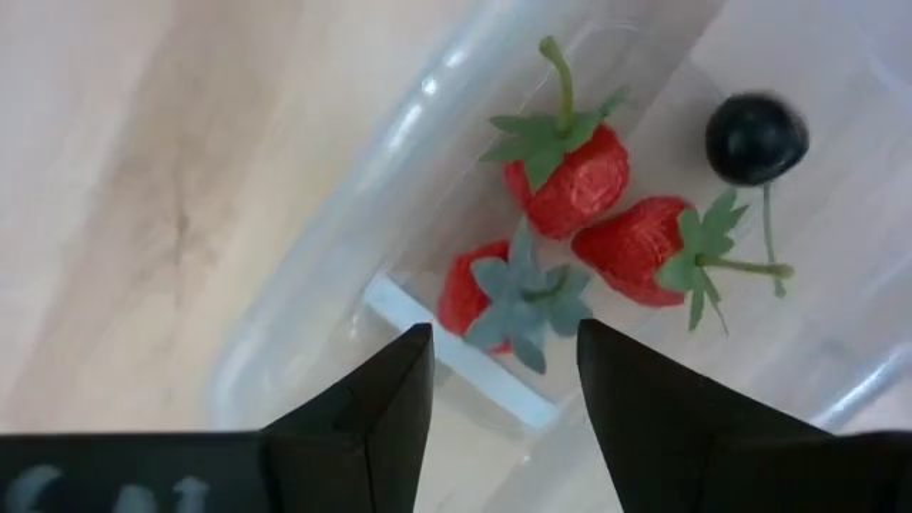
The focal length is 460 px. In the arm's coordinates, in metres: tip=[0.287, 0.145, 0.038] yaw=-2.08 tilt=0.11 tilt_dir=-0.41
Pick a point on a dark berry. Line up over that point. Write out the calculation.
Dark berry: at (757, 138)
Spot straight below the gripper: (497, 312)
Error right in the image ≈ 0.067 m
Error up in the image ≈ 0.048 m
Image right, in the arm's axes = (cos(yaw), sin(yaw)) = (cos(-2.08), sin(-2.08)) = (-0.487, -0.873)
Image up, in the arm's axes = (-sin(yaw), cos(yaw)) = (0.873, -0.487)
Move = error right × image right + error up × image up = 0.067 × (-0.487, -0.873) + 0.048 × (0.873, -0.487) = (0.009, -0.082) m
Goal = tip + move = (0.287, 0.145) + (0.009, -0.082) = (0.296, 0.063) m
Distance to move = √(0.009² + (-0.082)²) = 0.082 m
Lined up before moving (within 0.02 m)? 0.082 ≥ 0.02, so no
